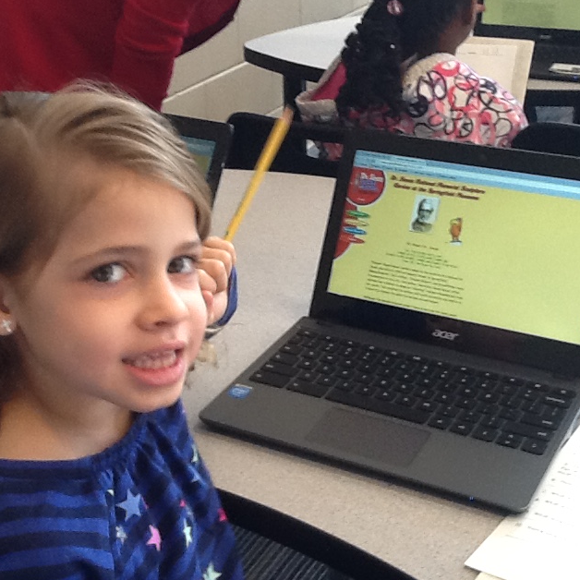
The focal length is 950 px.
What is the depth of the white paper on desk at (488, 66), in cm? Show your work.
Endpoints: (458, 48), (524, 93)
Actual span ≈ 19.1 cm
Apparent span = √((524 - 458)² + (93 - 48)²) = 80 px
Depth = focal length × actual span / apparent span = 950 × 19.1 / 80 = 226.8 cm
